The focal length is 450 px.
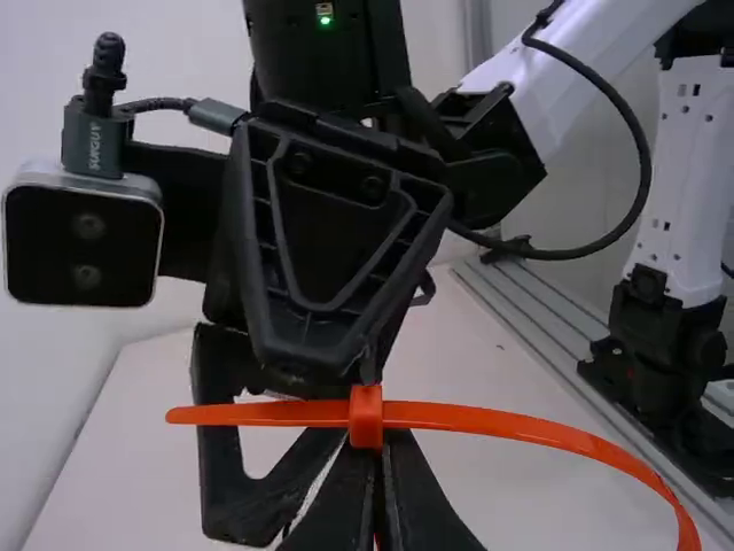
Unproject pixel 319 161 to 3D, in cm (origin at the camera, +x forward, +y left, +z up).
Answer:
(13.1, 1.7, 3.5)

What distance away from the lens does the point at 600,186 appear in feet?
3.290

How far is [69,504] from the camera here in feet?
1.788

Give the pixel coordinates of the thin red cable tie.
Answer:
(482, 421)

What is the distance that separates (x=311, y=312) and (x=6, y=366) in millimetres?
685

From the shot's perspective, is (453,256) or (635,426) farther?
(453,256)

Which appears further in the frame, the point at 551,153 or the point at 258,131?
the point at 551,153

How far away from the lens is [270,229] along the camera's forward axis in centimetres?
10.3

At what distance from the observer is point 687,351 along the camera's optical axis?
39.4 centimetres

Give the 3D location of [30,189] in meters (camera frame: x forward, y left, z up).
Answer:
(0.126, 0.099, 0.026)

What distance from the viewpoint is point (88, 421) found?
27.02 inches

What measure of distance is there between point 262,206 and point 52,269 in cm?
8.0

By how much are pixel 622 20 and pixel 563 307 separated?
19.41 inches

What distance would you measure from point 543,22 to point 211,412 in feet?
0.936

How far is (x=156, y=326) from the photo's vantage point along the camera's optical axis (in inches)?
35.48

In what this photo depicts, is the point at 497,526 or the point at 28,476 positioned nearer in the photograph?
the point at 497,526

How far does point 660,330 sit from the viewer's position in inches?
15.51

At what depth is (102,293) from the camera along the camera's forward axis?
0.474 feet
